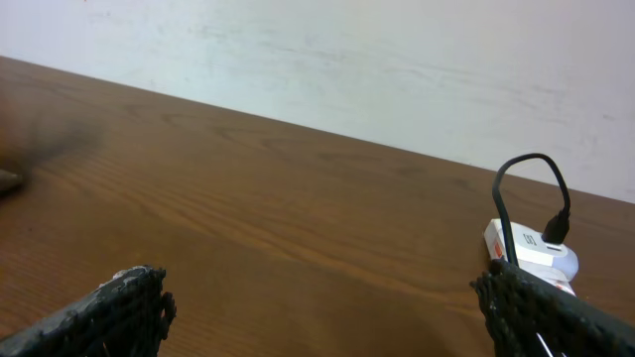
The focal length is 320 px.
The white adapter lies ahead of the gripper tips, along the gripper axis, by 18 centimeters.
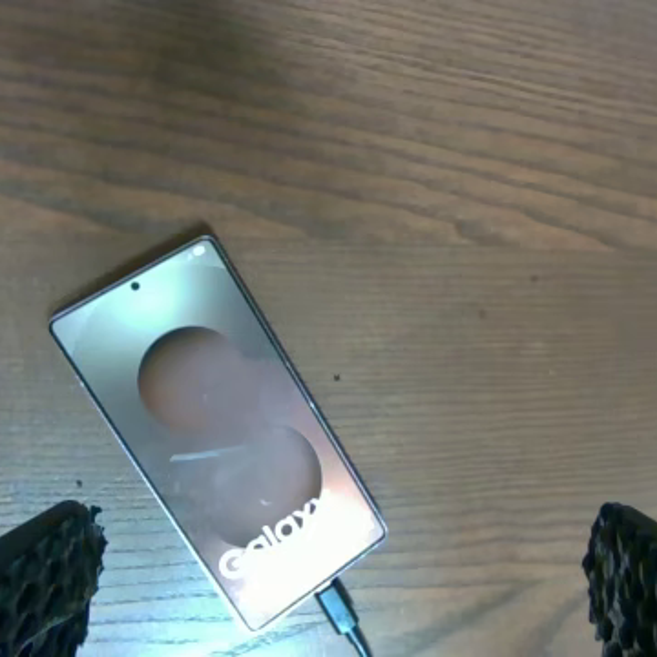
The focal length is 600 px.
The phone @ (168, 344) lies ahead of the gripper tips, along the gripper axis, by 16 centimeters.
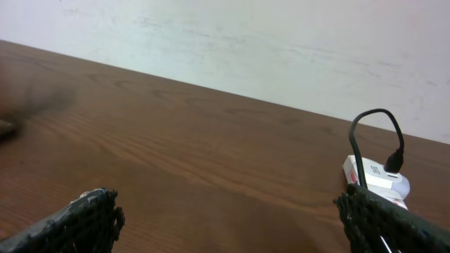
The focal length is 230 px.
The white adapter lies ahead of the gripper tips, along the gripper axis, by 18 centimeters.
